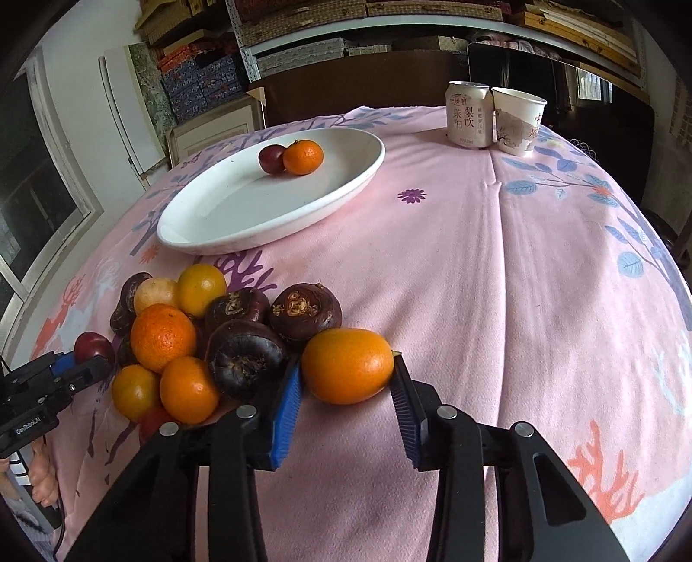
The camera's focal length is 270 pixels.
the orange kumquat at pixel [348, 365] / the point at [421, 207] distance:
6.3 inches.
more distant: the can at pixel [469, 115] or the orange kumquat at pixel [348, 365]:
The can.
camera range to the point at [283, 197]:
10.0 inches.
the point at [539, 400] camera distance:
3.8 inches.
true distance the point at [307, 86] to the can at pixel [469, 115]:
37.5 inches.
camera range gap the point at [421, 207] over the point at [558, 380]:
4.3 inches.
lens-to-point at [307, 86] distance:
33.8 inches.
